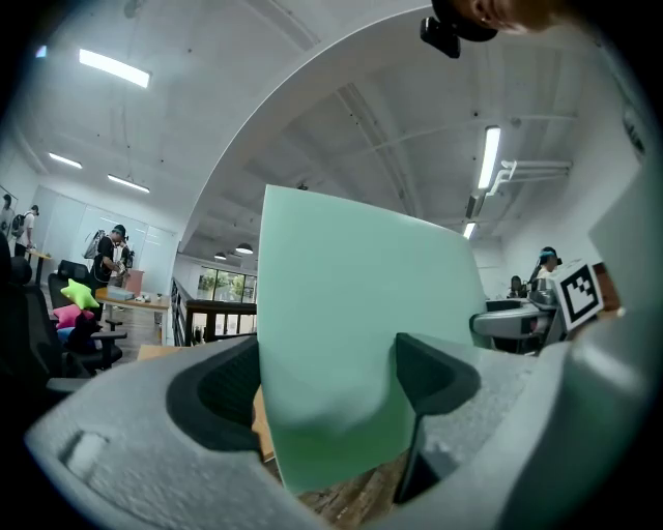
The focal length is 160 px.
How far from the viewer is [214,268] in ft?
20.29

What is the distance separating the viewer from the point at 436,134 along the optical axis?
1636 millimetres

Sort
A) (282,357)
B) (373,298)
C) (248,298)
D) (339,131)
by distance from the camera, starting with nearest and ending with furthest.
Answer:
(282,357) → (373,298) → (339,131) → (248,298)

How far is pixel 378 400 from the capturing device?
0.07 metres

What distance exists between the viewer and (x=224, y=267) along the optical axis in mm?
6478

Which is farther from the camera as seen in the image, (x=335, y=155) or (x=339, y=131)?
(x=335, y=155)

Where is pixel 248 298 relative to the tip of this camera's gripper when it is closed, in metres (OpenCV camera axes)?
(-3.944, 1.774, 6.741)

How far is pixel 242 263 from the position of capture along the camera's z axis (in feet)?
22.76

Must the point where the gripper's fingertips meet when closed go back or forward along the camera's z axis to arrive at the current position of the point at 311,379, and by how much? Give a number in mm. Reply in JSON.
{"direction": "back", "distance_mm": 40}

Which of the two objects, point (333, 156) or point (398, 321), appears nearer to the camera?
point (398, 321)

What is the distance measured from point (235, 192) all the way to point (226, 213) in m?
1.17

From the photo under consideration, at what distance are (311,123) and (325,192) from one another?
190.4cm

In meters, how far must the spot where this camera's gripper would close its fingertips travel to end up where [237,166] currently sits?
1.63

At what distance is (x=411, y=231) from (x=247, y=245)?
193.66 inches

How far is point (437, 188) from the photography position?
281.4 centimetres

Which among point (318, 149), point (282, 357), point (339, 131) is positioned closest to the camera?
point (282, 357)

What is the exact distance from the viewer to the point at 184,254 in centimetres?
509.9

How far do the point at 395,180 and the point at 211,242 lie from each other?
7096mm

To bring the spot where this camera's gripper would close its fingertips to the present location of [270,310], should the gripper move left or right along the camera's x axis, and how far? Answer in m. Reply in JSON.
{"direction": "left", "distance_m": 0.038}

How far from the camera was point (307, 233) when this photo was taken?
0.308 ft

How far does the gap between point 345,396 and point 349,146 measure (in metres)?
3.10

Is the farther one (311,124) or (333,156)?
(333,156)

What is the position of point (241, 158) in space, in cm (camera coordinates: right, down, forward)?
(-74.9, -86.2, 108.0)

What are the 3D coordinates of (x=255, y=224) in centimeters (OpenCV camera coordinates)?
(-262.7, -127.7, 508.3)

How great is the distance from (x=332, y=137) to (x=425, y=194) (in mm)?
2360

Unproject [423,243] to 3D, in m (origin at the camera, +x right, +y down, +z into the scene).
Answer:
(0.080, -0.015, 0.124)

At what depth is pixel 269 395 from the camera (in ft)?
0.20
